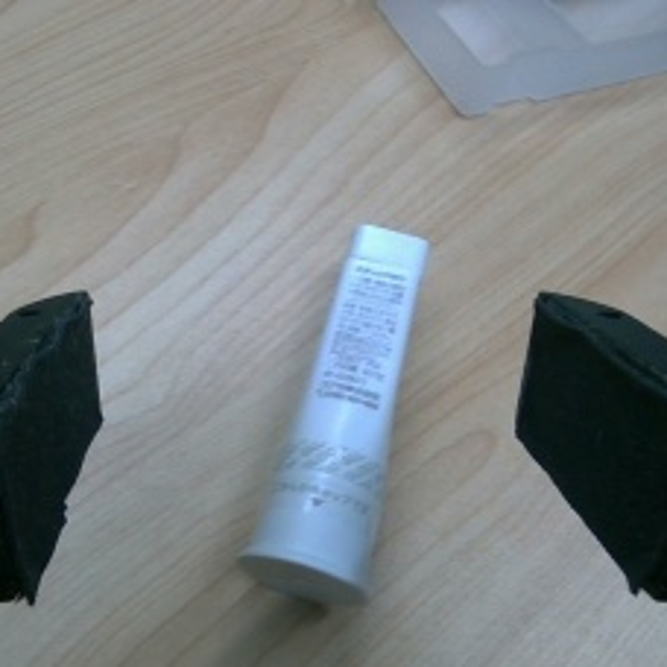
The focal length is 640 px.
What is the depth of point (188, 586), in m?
0.14
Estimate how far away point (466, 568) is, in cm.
14.0
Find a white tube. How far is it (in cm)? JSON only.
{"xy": [349, 419], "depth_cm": 13.0}
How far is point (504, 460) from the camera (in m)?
0.15
